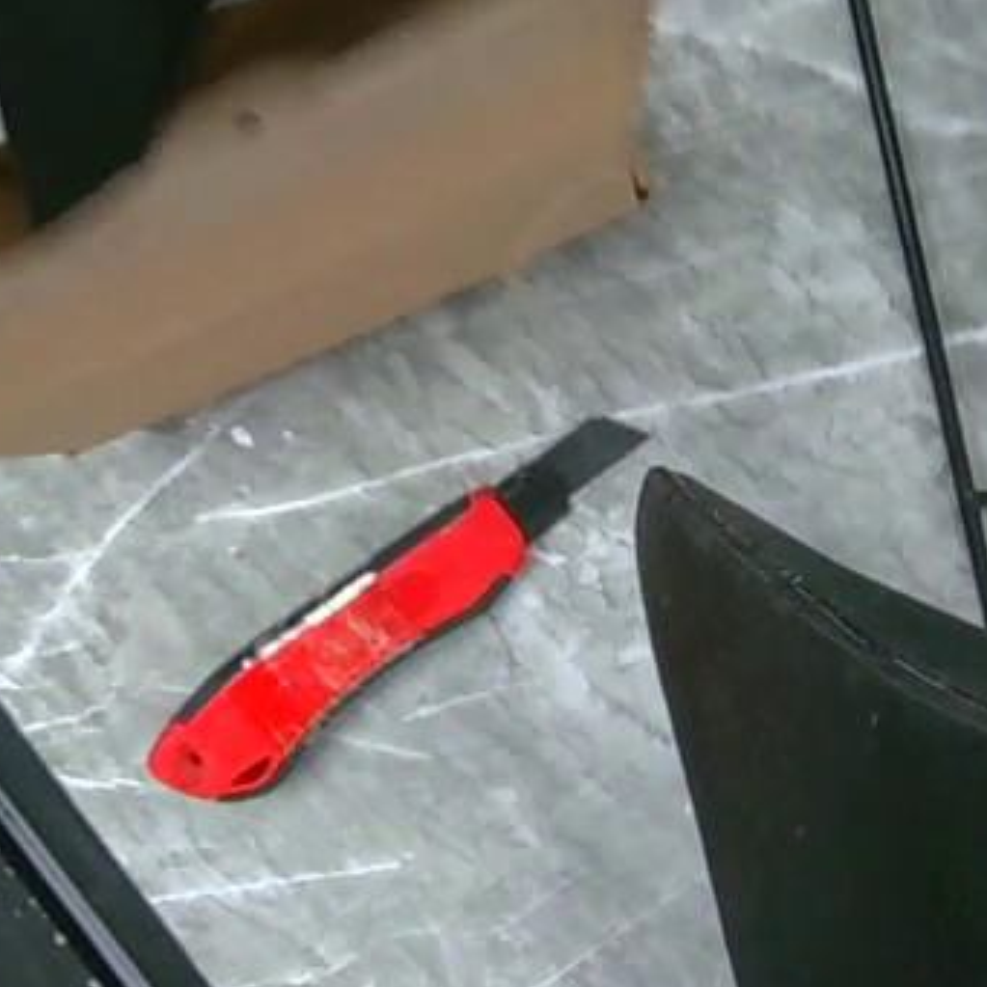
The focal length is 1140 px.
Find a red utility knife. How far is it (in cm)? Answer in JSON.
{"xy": [256, 710], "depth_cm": 35.8}
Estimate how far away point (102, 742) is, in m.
0.397
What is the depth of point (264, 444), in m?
0.370
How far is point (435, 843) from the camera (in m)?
0.374
